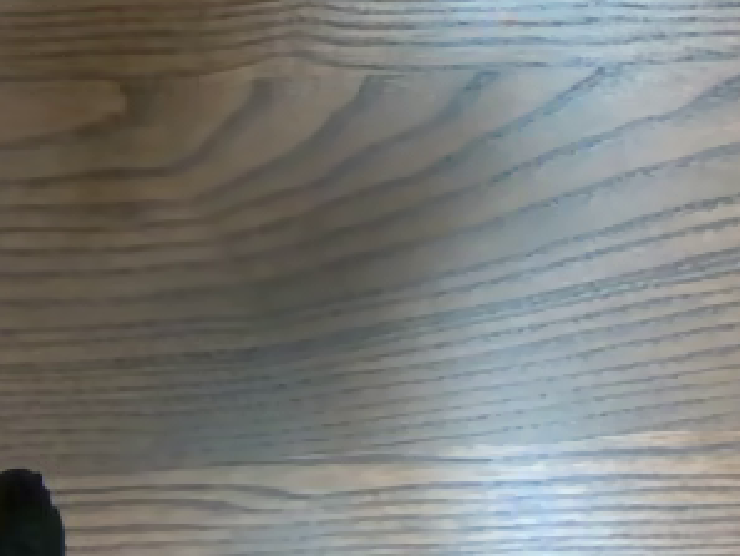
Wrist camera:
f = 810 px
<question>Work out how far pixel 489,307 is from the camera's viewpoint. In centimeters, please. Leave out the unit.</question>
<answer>24.8</answer>
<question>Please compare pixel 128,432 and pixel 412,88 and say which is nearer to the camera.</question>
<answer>pixel 412,88</answer>
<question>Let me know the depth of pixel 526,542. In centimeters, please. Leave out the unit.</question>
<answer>27.8</answer>
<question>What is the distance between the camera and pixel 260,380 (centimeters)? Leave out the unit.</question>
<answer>25.7</answer>
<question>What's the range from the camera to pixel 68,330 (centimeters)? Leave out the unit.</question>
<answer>25.1</answer>
